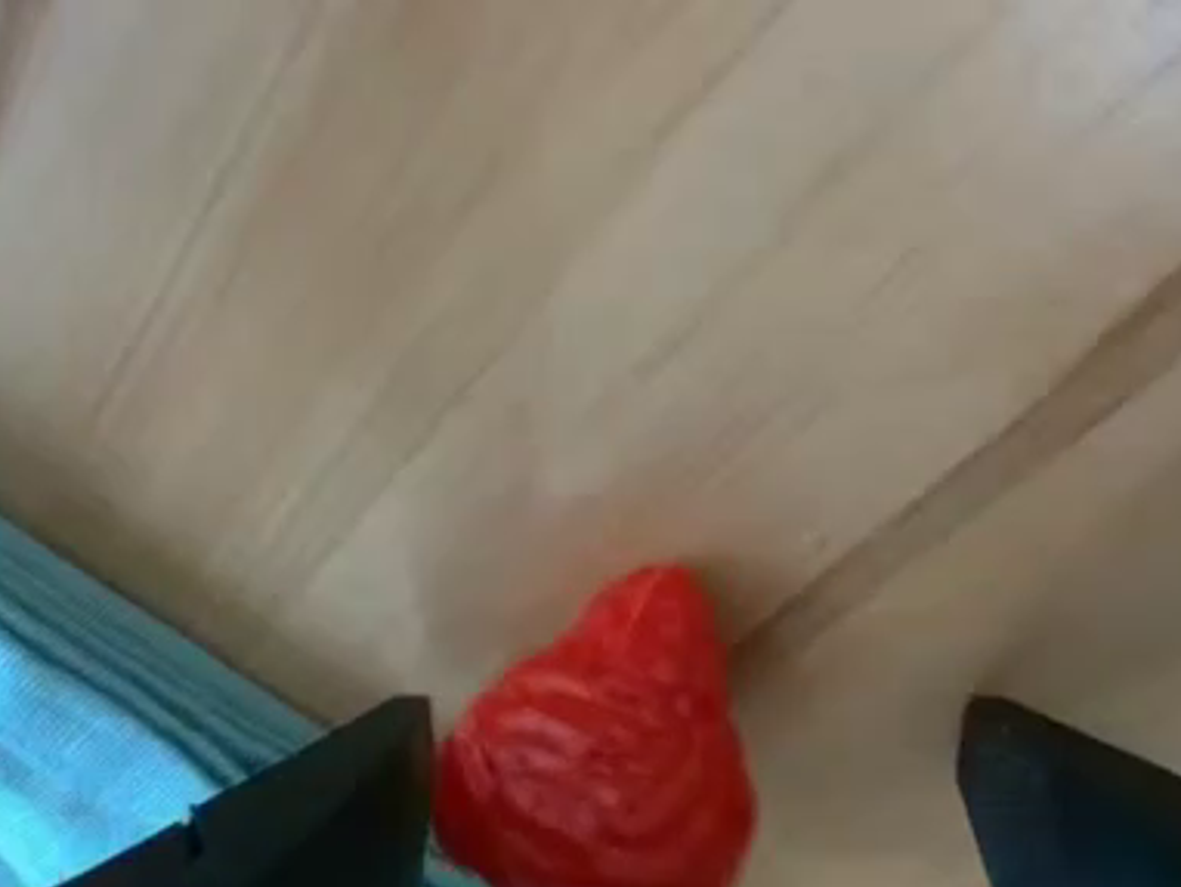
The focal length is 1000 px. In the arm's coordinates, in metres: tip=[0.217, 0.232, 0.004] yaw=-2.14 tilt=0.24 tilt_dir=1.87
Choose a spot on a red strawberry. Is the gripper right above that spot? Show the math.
Red strawberry: at (598, 768)
Where the gripper would land: (704, 742)
Gap right in the image: about -0.008 m
Gap up in the image: about 0.013 m (measured in the arm's xy plane; from this camera angle, the point appears below the landing spot)
Image right, in the arm's axes = (cos(yaw), sin(yaw)) = (cos(-2.14), sin(-2.14)) = (-0.539, -0.842)
Image up, in the arm's axes = (-sin(yaw), cos(yaw)) = (0.842, -0.539)
Move = gap right * image right + gap up * image up = -0.008 * (-0.539, -0.842) + 0.013 * (0.842, -0.539) = (0.015, 0.000) m
Target = tip + move = (0.217, 0.232) + (0.015, 0.000) = (0.232, 0.232) m
Distance to move = sqrt(0.015^2 + 0.000^2) = 0.015 m
Lined up (within 0.02 m)? 0.015 < 0.02, so yes
